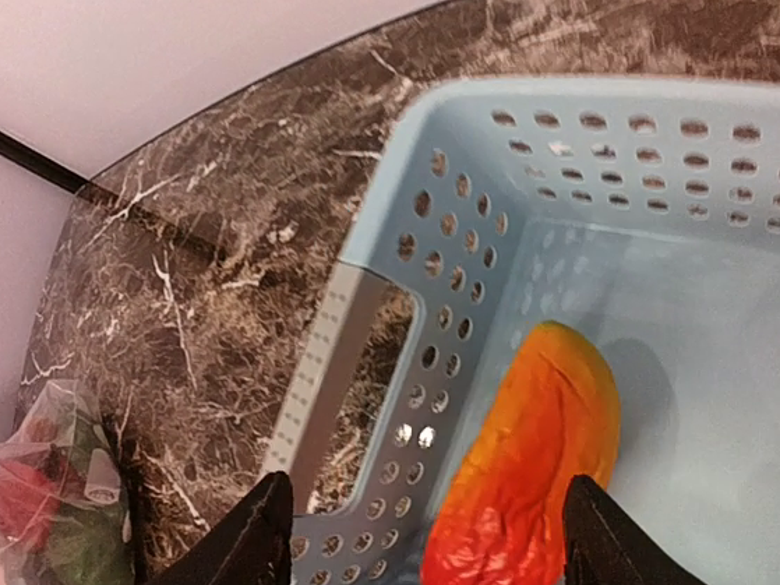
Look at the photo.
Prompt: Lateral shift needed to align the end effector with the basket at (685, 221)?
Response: 3.7 in right.

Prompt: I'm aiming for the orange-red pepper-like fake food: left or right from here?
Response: Right.

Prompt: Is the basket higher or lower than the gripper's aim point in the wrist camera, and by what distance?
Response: 1.3 in up.

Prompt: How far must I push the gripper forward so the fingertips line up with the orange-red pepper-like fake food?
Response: 1.4 in.

